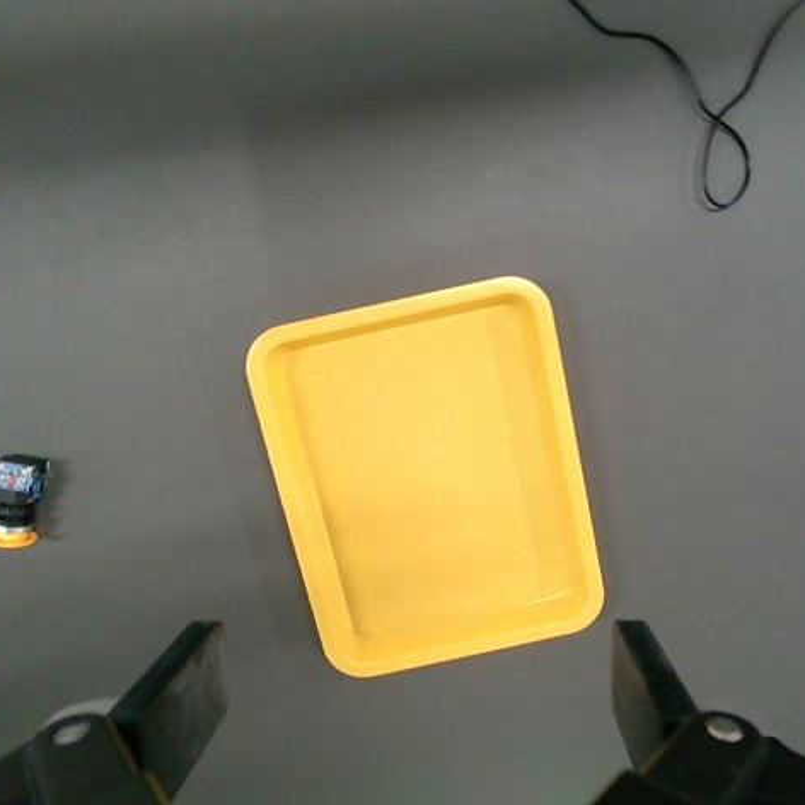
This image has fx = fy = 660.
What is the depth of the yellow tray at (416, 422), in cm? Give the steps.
Physical size ≈ 33.3 cm
Edges: (391, 303), (467, 655)
Apparent size = √((467 - 391)² + (655 - 303)²) = 360 px
Distance = focal length × physical size / apparent size = 660 × 33.3 / 360 = 61.0 cm
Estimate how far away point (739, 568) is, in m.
0.641
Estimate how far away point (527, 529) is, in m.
0.626
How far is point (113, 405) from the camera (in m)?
0.597
